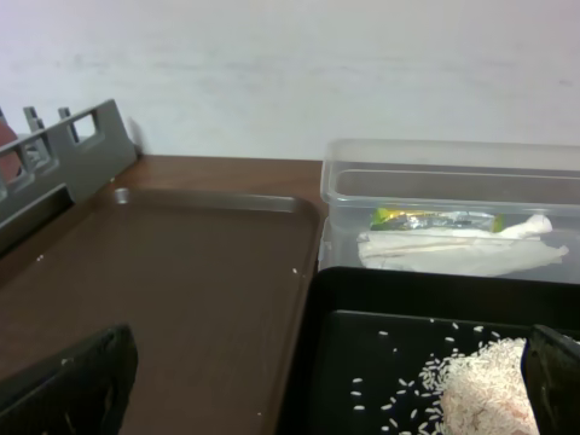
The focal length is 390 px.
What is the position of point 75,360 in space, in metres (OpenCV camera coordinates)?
(-0.040, 0.027, 0.076)

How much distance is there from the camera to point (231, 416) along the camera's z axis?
25.3 centimetres

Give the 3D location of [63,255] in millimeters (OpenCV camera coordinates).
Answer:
(-230, 39, 420)

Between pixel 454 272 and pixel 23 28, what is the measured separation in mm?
671

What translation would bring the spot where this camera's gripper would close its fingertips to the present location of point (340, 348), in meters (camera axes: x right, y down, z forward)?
(0.031, 0.067, 0.205)

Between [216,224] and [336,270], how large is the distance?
18.8 cm

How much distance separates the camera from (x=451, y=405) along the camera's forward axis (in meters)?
0.250

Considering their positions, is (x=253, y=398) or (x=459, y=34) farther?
(x=459, y=34)

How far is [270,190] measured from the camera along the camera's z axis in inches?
21.12

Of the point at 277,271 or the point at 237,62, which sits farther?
the point at 237,62

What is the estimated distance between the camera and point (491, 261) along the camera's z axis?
36.0 cm

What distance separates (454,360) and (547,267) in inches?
6.15

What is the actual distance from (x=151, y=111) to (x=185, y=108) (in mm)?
56

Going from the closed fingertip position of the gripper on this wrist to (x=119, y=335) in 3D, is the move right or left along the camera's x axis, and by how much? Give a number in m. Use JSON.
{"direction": "left", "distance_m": 0.045}

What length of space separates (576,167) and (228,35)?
18.39 inches

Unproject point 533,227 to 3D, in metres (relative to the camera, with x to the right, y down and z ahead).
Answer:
(0.248, 0.010, 0.377)

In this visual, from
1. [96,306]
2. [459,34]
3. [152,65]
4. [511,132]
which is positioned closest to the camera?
[96,306]

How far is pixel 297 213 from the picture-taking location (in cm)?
47.2

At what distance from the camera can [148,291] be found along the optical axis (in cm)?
36.3

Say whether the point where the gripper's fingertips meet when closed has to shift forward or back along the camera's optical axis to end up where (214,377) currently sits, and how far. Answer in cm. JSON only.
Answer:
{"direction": "forward", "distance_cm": 18.5}

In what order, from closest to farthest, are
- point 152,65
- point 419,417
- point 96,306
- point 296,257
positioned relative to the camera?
point 419,417, point 96,306, point 296,257, point 152,65

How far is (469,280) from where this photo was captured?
304mm

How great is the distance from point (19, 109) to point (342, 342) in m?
0.649

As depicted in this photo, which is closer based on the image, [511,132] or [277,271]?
[277,271]

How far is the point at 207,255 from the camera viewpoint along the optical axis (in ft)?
1.333

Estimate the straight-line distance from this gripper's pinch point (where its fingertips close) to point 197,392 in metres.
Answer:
0.206

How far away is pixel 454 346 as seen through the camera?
0.293 m
